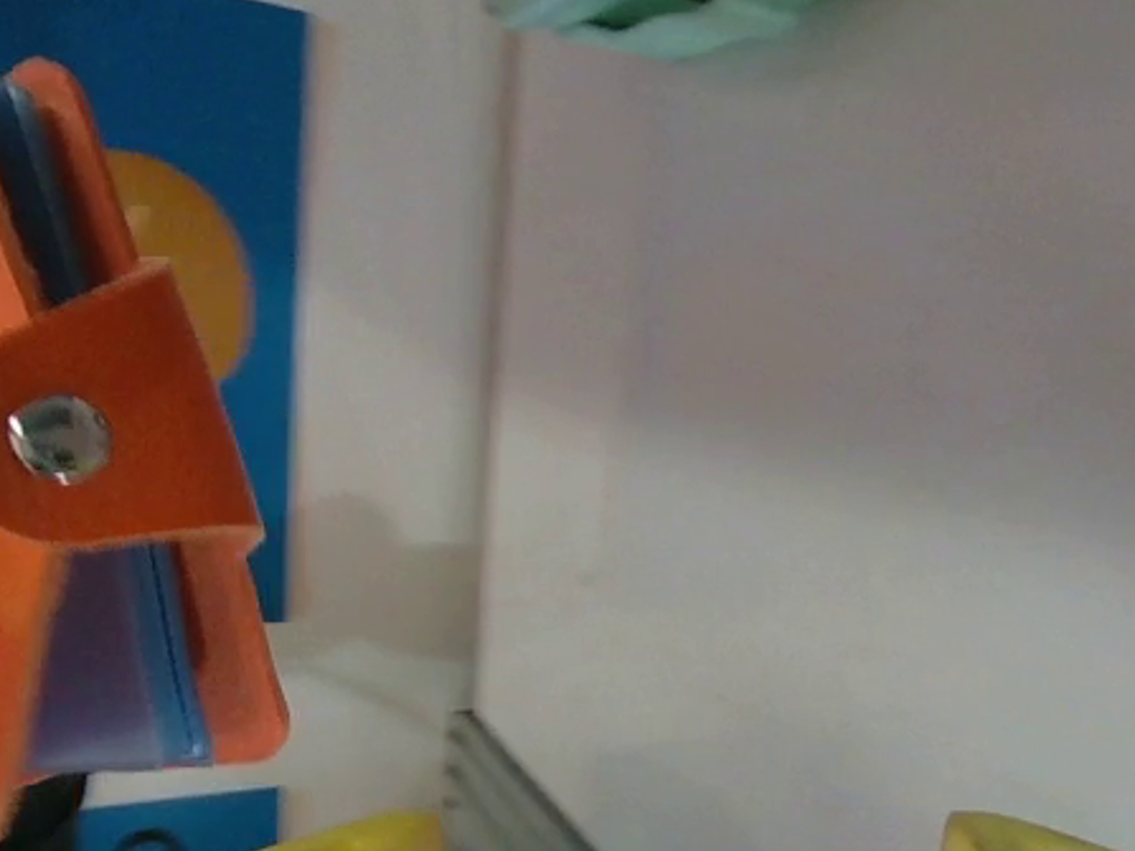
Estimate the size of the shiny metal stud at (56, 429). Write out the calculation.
Real span ≈ 1.0 cm
Edges: (42, 400), (81, 479)
Apparent span = √((81 - 42)² + (479 - 400)²) = 88 px
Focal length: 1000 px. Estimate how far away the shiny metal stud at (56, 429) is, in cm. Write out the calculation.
Distance from the camera = focal length · real span / apparent span = 1000 · 1.0 / 88 = 11.4 cm
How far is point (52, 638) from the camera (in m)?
0.135
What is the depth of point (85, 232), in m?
0.130
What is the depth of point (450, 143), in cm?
71.1
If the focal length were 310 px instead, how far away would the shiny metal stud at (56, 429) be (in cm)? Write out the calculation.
Distance from the camera = focal length · real span / apparent span = 310 · 1.0 / 88 = 3.5 cm
